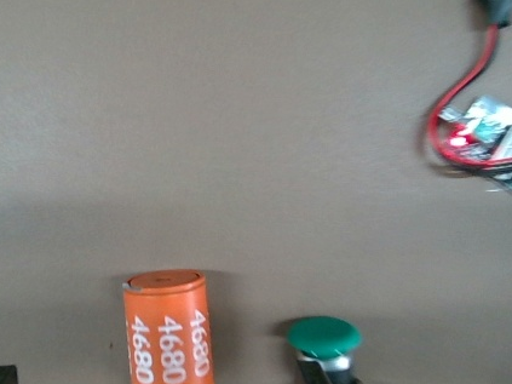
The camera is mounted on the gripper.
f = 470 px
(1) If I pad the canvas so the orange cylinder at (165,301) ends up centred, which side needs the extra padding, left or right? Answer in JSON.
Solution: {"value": "left"}
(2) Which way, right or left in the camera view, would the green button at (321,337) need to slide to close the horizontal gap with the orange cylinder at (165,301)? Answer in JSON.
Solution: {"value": "left"}
